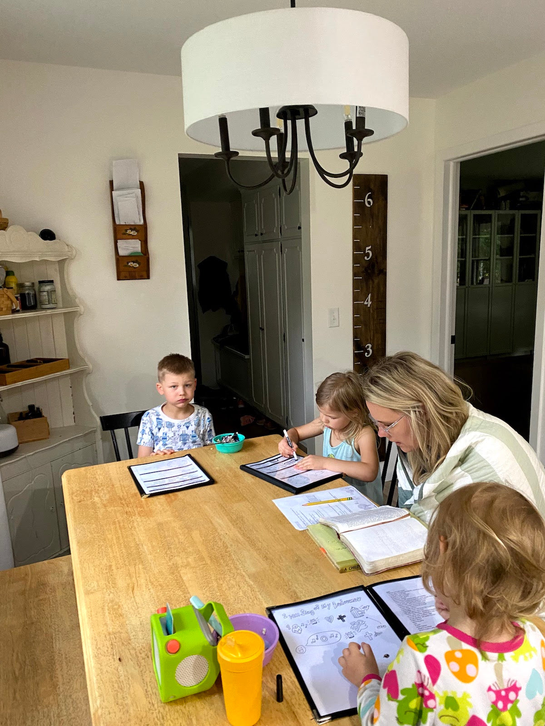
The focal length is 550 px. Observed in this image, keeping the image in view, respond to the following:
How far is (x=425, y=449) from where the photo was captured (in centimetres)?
145

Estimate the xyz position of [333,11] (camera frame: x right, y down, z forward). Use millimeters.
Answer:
(108, -620, 962)

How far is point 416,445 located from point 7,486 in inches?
75.2

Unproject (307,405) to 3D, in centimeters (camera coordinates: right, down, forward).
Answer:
(23, 29, 363)

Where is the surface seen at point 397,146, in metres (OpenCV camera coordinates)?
(0.80, -1.39, 3.51)

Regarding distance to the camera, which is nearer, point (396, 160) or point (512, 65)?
point (512, 65)

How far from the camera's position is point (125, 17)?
2.19 metres

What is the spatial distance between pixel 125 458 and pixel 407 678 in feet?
8.49

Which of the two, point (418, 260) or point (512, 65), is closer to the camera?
point (512, 65)

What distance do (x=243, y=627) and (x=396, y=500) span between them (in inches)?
113

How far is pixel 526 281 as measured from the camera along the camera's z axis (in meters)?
7.64

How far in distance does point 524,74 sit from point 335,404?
7.08ft

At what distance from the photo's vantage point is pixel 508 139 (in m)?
3.00

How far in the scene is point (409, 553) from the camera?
4.29 ft

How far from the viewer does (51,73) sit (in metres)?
2.71

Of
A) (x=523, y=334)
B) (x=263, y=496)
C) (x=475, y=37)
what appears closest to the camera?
(x=263, y=496)

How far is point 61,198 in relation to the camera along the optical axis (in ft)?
9.23

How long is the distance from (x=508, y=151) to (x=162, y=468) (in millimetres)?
5068

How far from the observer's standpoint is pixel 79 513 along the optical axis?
1680 mm

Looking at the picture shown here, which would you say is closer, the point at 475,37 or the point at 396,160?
the point at 475,37

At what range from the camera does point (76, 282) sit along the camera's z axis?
114 inches

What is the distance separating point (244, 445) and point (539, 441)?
5.93 feet

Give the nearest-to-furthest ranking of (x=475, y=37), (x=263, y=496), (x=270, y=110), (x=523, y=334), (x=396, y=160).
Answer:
(x=270, y=110) → (x=263, y=496) → (x=475, y=37) → (x=396, y=160) → (x=523, y=334)
